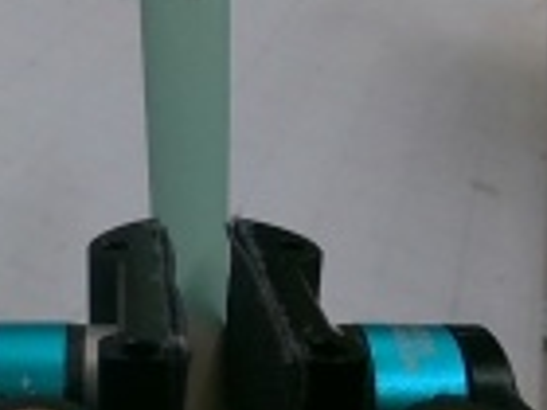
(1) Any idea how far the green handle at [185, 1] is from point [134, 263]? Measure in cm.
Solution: 5.1 centimeters.
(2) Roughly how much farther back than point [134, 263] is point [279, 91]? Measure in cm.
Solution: 25.5 centimeters.
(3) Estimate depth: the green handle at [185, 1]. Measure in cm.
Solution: 12.6 centimeters.
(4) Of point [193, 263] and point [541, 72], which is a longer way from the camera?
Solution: Point [541, 72].
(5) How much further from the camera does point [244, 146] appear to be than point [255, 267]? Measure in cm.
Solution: 21.2 centimeters.
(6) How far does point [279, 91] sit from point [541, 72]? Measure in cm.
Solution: 15.1 centimeters.
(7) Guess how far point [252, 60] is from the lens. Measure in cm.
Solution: 35.9 centimeters.
